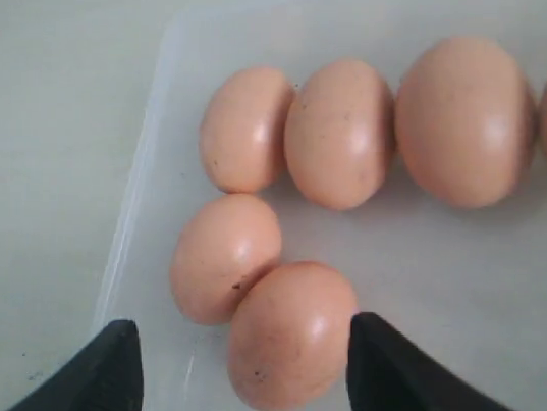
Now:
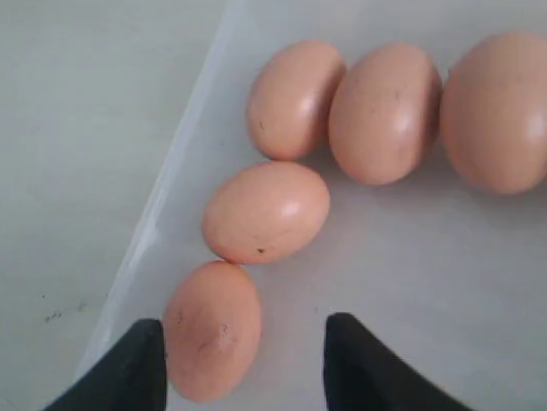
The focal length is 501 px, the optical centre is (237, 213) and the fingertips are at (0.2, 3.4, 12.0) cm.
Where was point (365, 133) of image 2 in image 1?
[320, 159]
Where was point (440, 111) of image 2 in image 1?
[395, 127]
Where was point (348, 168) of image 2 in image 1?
[312, 195]
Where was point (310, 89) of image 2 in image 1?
[260, 119]
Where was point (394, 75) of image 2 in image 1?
[341, 97]
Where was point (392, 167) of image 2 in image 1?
[356, 190]
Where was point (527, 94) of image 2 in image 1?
[480, 102]
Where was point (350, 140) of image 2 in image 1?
[308, 167]
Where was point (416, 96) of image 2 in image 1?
[368, 114]
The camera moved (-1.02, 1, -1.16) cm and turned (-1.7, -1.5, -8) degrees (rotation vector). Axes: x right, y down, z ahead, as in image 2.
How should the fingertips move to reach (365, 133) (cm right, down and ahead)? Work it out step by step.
In image 1: (320, 159)
Lens distortion: small
Without the rotation = (320, 159) rotated by (1.7, 1.5, 8) degrees = (342, 157)
Shift in y = 157 − 133 = 24 px
Pixels from centre = 157 − 213 = -56 px
Depth = (focal length × move down − pixels from centre × move ahead) ÷ shift = (501 × 1 − (-56) × (-1.16)) ÷ 24 = (501 − 64.96) ÷ 24 = 436.04 ÷ 24 = 18.2 cm
Right of the camera = (x − centre x) × depth ÷ focal length = (365 − 237) × 18.2 ÷ 501 = 4.6 cm
Down from the camera = (y − centre y) × depth ÷ focal length = (133 − 213) × 18.2 ÷ 501 = -2.9 cm
From the fingertips = (right, down, depth) − fingertips = (4.6, -2.9, 18.2) − (0.2, 3.4, 12.0) = (4.4, -6.3, 6.2) cm
Between the fingers? no
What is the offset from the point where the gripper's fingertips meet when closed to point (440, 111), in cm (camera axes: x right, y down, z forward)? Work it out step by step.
In image 1: (395, 127)
Lens distortion: small
Without the rotation = (395, 127) rotated by (1.7, 1.5, 8) degrees = (422, 135)
Shift in y = 135 − 111 = 24 px
Pixels from centre = 135 − 213 = -78 px
Depth = (focal length × move down − pixels from centre × move ahead) ÷ shift = (501 × 1 − (-78) × (-1.16)) ÷ 24 = (501 − 90.48) ÷ 24 = 410.52 ÷ 24 = 17.1 cm
Right of the camera = (x − centre x) × depth ÷ focal length = (440 − 237) × 17.1 ÷ 501 = 6.9 cm
Down from the camera = (y − centre y) × depth ÷ focal length = (111 − 213) × 17.1 ÷ 501 = -3.5 cm
From the fingertips = (right, down, depth) − fingertips = (6.9, -3.5, 17.1) − (0.2, 3.4, 12.0) = (6.7, -6.9, 5.1) cm
Between the fingers? no
